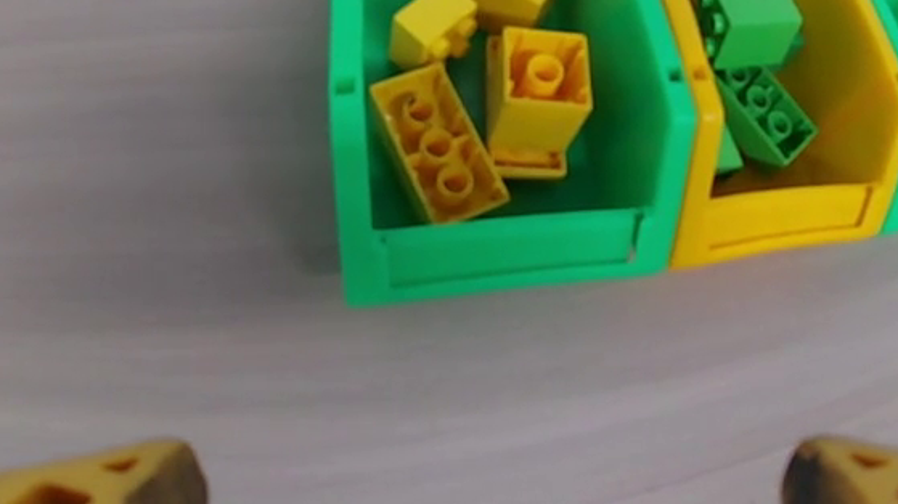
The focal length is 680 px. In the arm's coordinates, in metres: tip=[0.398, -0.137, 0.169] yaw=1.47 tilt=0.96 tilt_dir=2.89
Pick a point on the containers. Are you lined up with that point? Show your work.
Containers: at (514, 252)
Where the gripper would land if lowered straight down: (394, 480)
Gap right in the image ~ 0.035 m
Gap up in the image ~ 0.080 m
Image right, in the arm's axes = (cos(yaw), sin(yaw)) = (cos(1.47), sin(1.47)) = (0.101, 0.995)
Image up, in the arm's axes = (-sin(yaw), cos(yaw)) = (-0.995, 0.101)
Move = gap right * image right + gap up * image up = 0.035 * (0.101, 0.995) + 0.080 * (-0.995, 0.101) = (-0.076, 0.043) m
Goal = tip + move = (0.398, -0.137) + (-0.076, 0.043) = (0.322, -0.094) m
Distance to move = sqrt((-0.076)**2 + 0.043**2) = 0.087 m
Lined up (within 0.02 m)? 0.087 >= 0.02, so no
